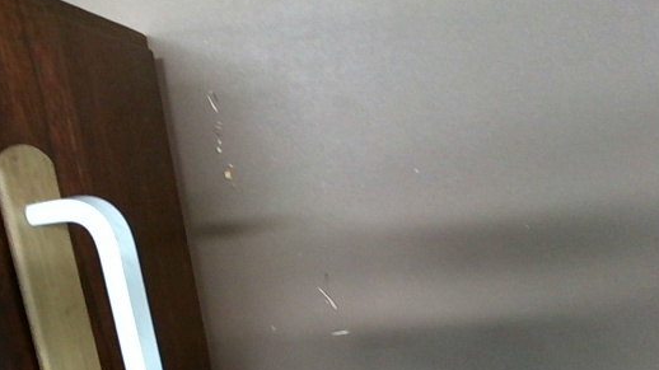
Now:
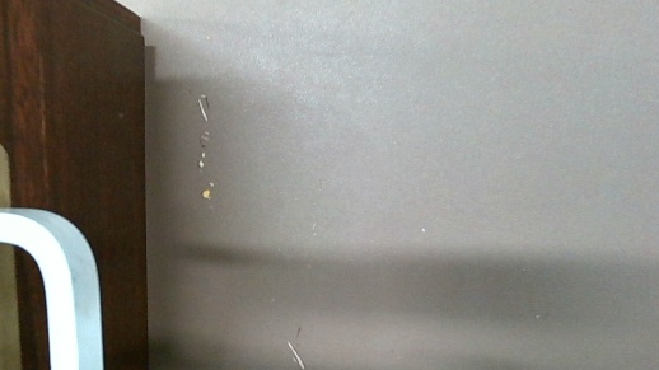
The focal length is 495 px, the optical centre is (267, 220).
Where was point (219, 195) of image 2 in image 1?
[239, 173]
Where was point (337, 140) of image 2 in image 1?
[330, 108]
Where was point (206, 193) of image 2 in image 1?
[228, 174]
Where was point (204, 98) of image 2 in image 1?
[211, 93]
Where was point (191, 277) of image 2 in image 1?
[227, 249]
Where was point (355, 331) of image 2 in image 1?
[375, 268]
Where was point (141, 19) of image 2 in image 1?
[147, 36]
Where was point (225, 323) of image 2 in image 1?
[263, 282]
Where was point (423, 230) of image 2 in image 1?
[416, 171]
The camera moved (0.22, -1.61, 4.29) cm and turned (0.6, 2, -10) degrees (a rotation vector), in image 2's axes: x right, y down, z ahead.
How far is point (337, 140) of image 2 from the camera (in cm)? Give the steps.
In image 1: (330, 108)
Lens distortion: small
Without the rotation = (330, 108) rotated by (-0.6, -2, 10) degrees = (330, 125)
Disparity in y = 125 − 140 = -15 px
Pixels from centre = 125 − 220 = -95 px
Depth = (focal length × move down − pixels from centre × move ahead) / disparity = (495 × (-1.61) − (-95) × 4.29) / (-15) = (-796.95 − (-407.55)) / (-15) = -389.4 / (-15) = 26.0 cm
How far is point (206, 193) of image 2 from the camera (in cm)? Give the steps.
In image 1: (228, 174)
Lens distortion: small
Without the rotation = (228, 174) rotated by (-0.6, -2, 10) degrees = (219, 171)
Disparity in y = 171 − 193 = -22 px
Pixels from centre = 171 − 220 = -49 px
Depth = (focal length × move down − pixels from centre × move ahead) / disparity = (495 × (-1.61) − (-49) × 4.29) / (-22) = (-796.95 − (-210.21)) / (-22) = -586.74 / (-22) = 26.7 cm
